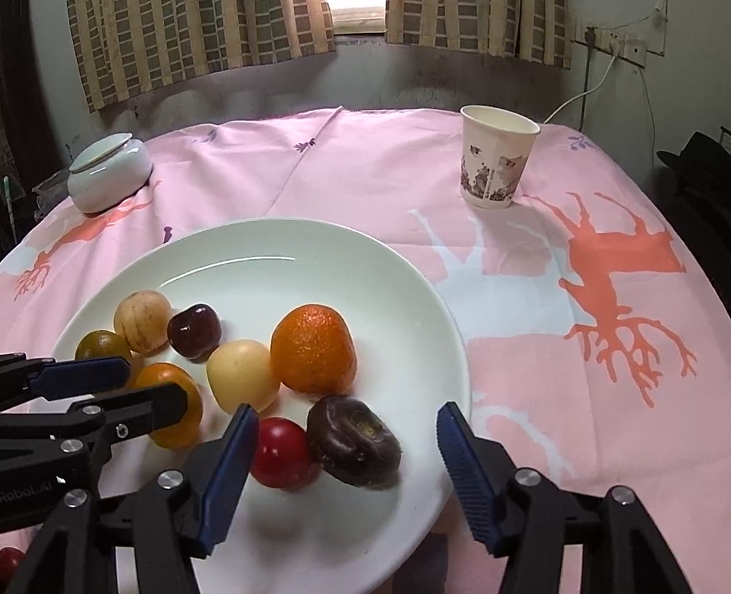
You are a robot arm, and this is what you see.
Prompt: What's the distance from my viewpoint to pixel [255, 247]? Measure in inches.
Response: 9.5 in.

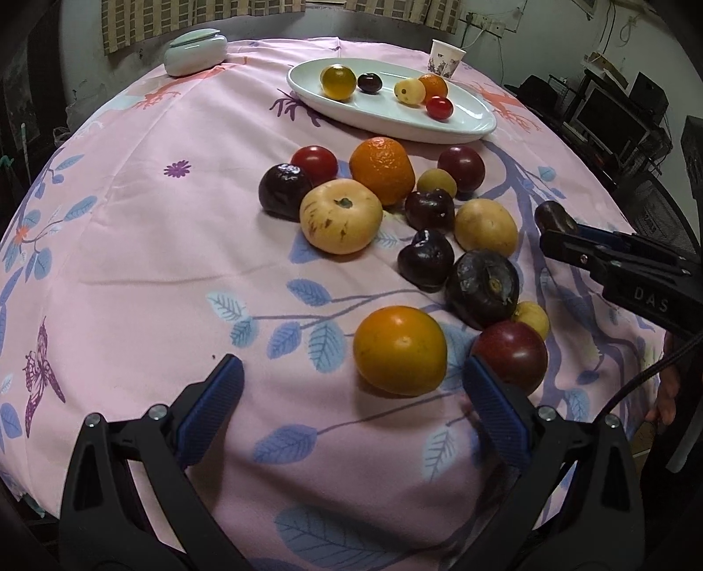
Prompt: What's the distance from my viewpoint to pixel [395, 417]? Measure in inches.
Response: 4.1 in.

